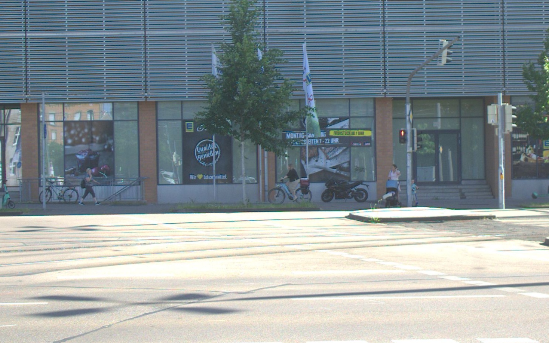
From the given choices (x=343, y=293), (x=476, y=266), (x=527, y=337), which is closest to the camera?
(x=527, y=337)

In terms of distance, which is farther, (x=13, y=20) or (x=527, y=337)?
(x=13, y=20)

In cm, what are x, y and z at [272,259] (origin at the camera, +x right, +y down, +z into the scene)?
(-3, 128, 1877)

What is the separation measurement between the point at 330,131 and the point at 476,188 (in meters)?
8.05

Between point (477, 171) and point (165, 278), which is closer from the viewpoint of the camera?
point (165, 278)

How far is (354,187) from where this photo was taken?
183 feet

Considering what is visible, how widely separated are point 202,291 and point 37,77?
44509 millimetres

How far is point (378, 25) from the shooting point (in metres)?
57.6

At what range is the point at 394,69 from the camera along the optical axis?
189ft

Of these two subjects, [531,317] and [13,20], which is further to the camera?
[13,20]

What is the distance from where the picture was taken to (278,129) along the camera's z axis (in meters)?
49.8

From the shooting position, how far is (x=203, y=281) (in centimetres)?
1560

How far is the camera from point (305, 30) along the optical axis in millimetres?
57538

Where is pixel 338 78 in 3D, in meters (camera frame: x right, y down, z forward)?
(2.86, -4.15, 57.57)

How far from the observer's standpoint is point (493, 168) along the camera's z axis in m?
60.3

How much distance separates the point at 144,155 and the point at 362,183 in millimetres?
10108

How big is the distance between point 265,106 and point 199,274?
111ft

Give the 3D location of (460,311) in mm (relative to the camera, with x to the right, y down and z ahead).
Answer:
(1807, 1352, 12510)

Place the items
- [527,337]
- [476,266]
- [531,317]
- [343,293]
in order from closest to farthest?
[527,337] < [531,317] < [343,293] < [476,266]

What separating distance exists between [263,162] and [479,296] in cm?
4421

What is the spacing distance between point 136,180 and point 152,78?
4.63 m

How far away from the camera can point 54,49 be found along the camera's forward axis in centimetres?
5744

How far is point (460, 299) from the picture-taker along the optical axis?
1356 centimetres
